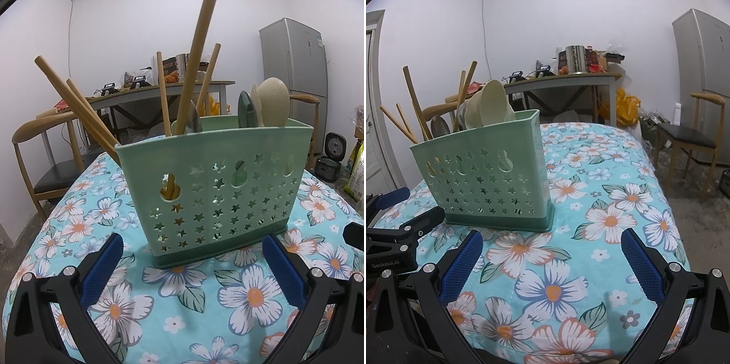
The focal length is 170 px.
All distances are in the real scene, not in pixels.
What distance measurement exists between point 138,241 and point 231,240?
116 mm

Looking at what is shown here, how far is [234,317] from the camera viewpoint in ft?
0.355

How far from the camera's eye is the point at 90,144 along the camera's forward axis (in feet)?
5.010

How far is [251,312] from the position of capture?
10.9 centimetres

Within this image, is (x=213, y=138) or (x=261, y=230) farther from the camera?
(x=261, y=230)

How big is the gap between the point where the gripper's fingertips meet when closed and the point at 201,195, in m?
0.032

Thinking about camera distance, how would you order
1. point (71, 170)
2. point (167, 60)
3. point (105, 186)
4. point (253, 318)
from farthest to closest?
point (167, 60) → point (71, 170) → point (105, 186) → point (253, 318)

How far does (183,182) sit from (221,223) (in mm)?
64

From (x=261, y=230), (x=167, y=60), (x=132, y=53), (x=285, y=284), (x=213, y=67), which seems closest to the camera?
(x=285, y=284)

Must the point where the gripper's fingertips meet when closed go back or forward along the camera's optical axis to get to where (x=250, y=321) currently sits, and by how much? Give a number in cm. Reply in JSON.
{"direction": "back", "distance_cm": 2.7}

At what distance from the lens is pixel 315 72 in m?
1.173

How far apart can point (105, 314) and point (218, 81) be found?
877 mm

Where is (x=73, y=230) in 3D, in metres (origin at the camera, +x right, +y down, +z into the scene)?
(-0.176, 0.076, 0.230)

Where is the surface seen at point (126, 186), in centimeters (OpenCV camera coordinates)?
(-11.6, 0.8, 34.5)

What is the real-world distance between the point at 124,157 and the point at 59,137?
1.955m

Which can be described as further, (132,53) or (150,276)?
(132,53)

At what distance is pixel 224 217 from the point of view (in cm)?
15.9

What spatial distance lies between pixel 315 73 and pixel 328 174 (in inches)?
45.41

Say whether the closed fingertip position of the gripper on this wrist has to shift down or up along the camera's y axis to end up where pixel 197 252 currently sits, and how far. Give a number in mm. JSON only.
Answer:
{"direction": "down", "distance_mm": 35}

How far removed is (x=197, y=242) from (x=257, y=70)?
92.98 inches

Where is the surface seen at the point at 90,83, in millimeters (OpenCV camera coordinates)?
(-1187, -1274, 1734)

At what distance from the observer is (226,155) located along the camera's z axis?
126mm

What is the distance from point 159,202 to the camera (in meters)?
0.135

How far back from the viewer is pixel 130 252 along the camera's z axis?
19.1cm

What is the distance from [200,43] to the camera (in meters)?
0.073

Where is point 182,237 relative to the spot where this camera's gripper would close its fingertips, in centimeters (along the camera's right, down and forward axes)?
(-0.7, 1.3, 3.1)

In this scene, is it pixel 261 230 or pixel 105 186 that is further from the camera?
pixel 105 186
